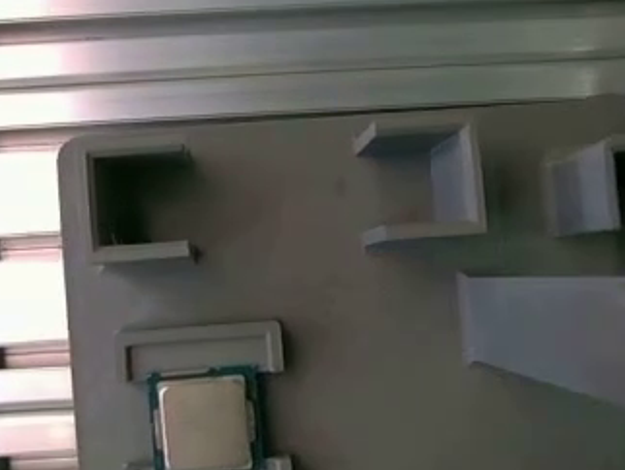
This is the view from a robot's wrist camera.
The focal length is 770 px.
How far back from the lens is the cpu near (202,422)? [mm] Approximately 258mm.
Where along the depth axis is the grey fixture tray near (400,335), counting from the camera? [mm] Approximately 281mm.
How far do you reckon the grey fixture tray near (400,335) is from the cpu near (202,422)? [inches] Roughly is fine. Approximately 3in.
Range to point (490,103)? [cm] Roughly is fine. Approximately 30cm.
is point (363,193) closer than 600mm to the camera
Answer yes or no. Yes.
